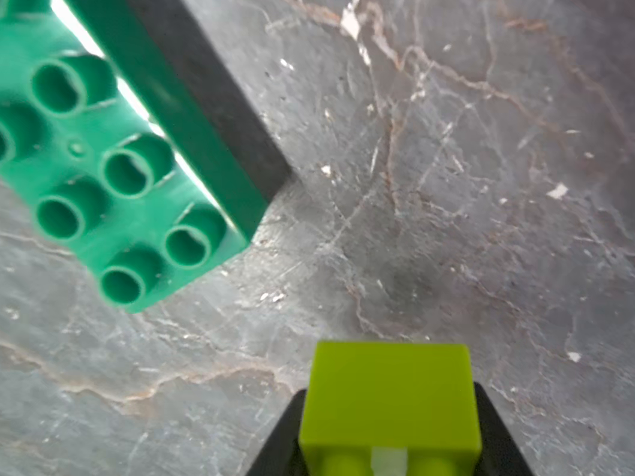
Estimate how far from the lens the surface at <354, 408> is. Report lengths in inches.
The surface at <354, 408> sits about 3.3 in away.

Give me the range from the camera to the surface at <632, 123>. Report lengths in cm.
Estimated at 8.5 cm.

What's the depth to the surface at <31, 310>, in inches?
The depth is 4.9 in.

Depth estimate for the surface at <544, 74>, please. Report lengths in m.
Estimated at 0.082 m.

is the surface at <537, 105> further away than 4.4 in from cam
No

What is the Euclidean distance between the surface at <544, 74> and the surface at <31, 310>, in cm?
About 14.3 cm apart.

